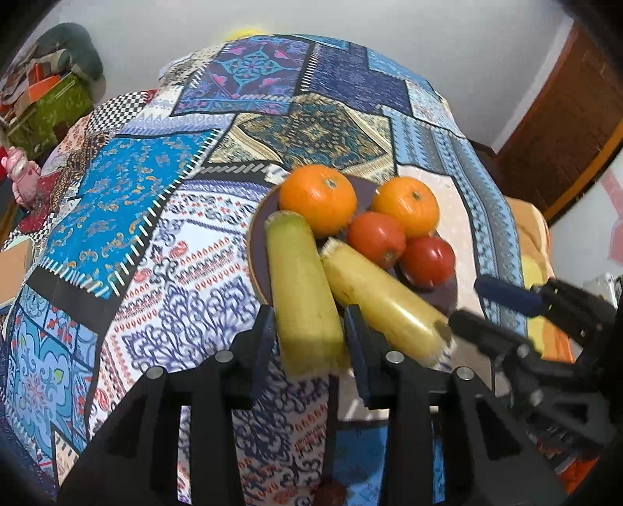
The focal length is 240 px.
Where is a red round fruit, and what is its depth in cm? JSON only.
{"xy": [375, 234], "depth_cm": 17.0}
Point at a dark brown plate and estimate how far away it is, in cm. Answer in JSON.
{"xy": [442, 297], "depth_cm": 19.2}
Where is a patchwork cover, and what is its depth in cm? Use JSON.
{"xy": [161, 185], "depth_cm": 21.4}
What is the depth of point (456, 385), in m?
0.058
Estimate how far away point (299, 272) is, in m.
0.131
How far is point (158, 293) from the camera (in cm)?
15.3
